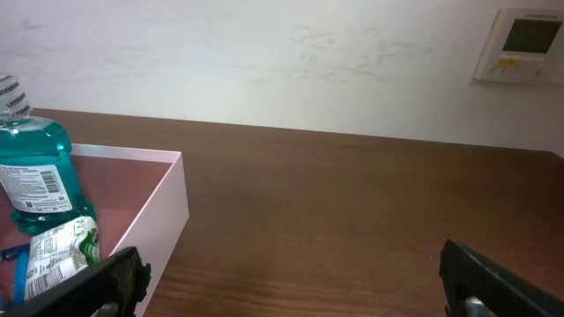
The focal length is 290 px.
Along the approach direction, how far is the bottle seen at (x=38, y=174) past the fingertips?
Options: 16 centimetres | 9 centimetres
Answer: 16 centimetres
Along the approach direction, how far is the box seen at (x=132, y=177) past the fingertips?
Options: 37 centimetres | 22 centimetres
Answer: 22 centimetres
Is the box left or right of the robot hand?
Options: right | left
Answer: left
In image terms, is the bottle seen at (x=38, y=174) left of the end effector?
Options: Yes | No
Answer: Yes
